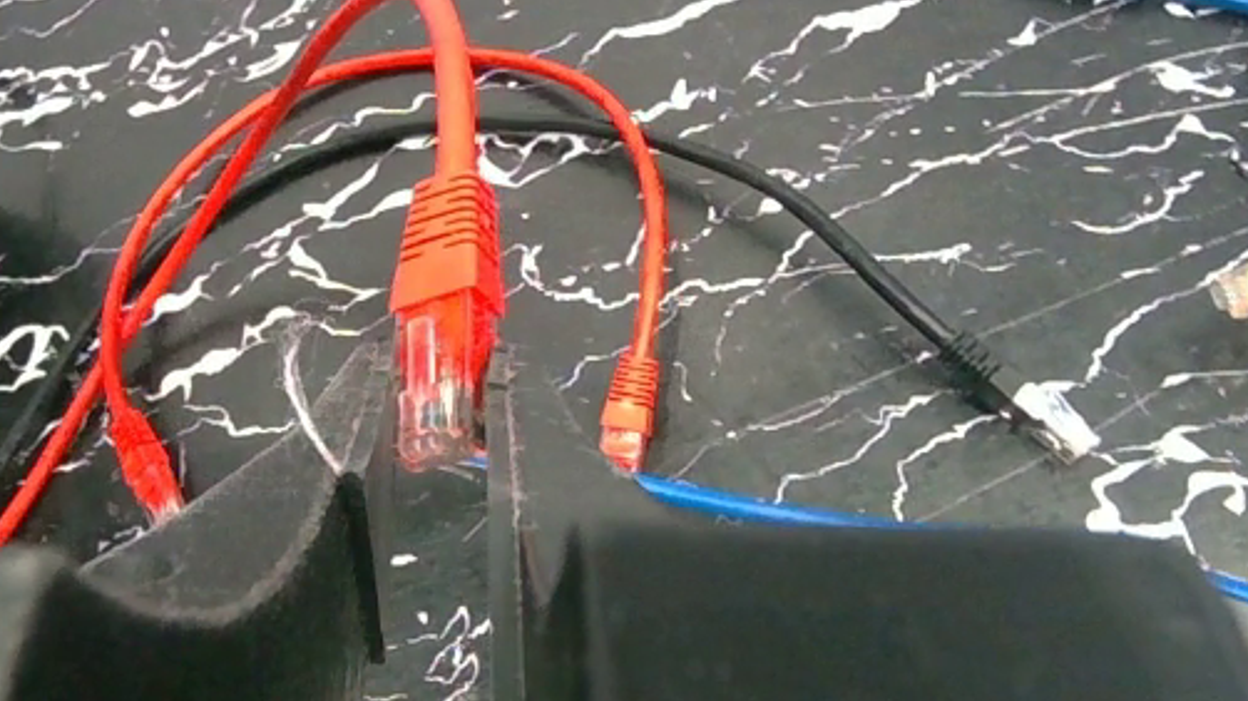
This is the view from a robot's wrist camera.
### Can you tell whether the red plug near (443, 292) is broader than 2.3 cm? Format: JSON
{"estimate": false}

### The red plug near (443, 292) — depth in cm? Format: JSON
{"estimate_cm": 14.0}

